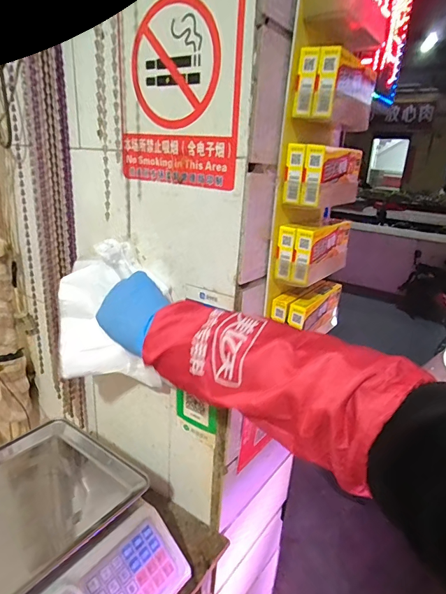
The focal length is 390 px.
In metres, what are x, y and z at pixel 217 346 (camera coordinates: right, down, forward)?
(-0.005, 0.052, 0.402)

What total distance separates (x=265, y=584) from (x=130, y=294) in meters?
0.978

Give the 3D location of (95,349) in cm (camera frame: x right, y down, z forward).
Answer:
(-19.1, 7.8, 58.3)

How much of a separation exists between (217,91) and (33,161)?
0.348 meters

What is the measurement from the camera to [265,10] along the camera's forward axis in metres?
0.410

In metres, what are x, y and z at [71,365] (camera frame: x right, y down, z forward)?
(-0.227, 0.102, 0.584)

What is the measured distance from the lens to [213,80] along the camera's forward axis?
0.451 meters

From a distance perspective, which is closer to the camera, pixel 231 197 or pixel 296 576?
pixel 231 197

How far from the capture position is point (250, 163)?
1.496ft

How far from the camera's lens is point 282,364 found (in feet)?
1.197

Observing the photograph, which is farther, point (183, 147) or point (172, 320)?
point (183, 147)

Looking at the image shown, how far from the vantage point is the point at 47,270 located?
683 mm

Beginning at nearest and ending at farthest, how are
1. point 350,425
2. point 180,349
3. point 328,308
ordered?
point 350,425
point 180,349
point 328,308

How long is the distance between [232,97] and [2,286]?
59.2 centimetres

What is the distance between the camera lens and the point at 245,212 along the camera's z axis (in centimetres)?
47.3

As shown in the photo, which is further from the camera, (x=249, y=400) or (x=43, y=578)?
(x=43, y=578)

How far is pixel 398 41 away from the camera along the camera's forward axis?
129.7cm

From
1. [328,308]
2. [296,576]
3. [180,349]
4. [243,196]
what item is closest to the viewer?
[180,349]

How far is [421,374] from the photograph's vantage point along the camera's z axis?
1.062ft

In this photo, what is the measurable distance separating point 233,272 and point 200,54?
0.257m

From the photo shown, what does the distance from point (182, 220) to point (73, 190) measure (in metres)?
0.235

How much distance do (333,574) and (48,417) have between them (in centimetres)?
123.8

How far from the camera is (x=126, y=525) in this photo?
538 millimetres
